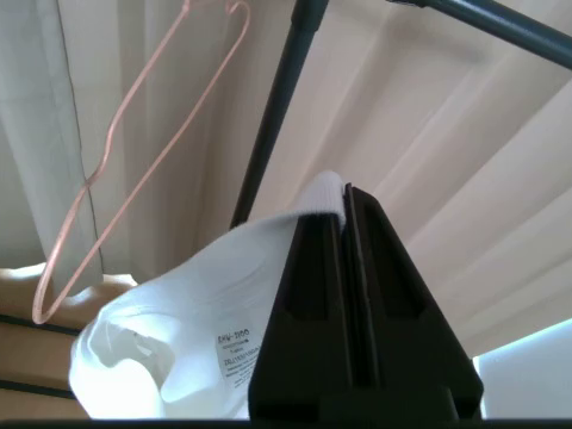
Prompt: Point (426,75) from point (530,150), distance? (Unit: meters)
Response: 0.213

Prompt: Point (81,306) — depth? (Unit: meters)
Response: 1.161

Prompt: Which object has the greater depth, point (240,160) or point (530,150)?
Response: point (240,160)

Prompt: What distance is there between point (505,213) and point (81,306)? (Unit: meters)
Response: 1.154

Prompt: i need the depth for point (505,213)
(Unit: meters)
Response: 0.686

Prompt: What depth does the camera see point (426,75) at? (Unit: meters)
Response: 0.520

